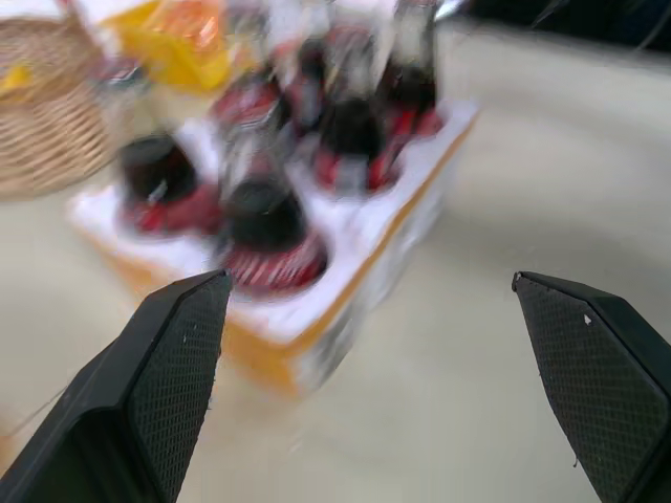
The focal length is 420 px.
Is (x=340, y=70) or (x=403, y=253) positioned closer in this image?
(x=340, y=70)

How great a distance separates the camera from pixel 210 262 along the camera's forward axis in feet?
0.739

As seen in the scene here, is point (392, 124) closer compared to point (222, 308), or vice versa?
point (222, 308)

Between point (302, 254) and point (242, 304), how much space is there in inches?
1.58

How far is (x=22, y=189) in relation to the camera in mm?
422

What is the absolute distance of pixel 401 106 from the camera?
0.298 meters

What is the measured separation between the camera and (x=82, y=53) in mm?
492

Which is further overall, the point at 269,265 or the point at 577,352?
the point at 269,265

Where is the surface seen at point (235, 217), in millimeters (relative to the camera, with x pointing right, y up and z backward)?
(-49, 17, -202)

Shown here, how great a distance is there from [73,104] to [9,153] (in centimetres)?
7.7

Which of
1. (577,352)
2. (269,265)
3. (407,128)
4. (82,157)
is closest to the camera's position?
(577,352)

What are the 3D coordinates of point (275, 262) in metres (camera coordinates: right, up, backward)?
(-0.031, -0.005, -0.212)

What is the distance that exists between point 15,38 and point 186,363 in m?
0.601

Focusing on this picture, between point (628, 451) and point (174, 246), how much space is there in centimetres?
22.6

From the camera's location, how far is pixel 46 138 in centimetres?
39.7

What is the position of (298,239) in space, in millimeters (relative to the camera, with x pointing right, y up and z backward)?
(-20, 7, -216)

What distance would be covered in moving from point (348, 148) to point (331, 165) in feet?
0.055

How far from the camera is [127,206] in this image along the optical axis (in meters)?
0.251

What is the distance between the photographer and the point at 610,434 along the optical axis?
0.067m

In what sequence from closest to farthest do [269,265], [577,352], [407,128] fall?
[577,352] < [269,265] < [407,128]

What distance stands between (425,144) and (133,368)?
0.276 metres

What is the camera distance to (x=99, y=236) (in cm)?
25.8

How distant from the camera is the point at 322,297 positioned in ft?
0.713
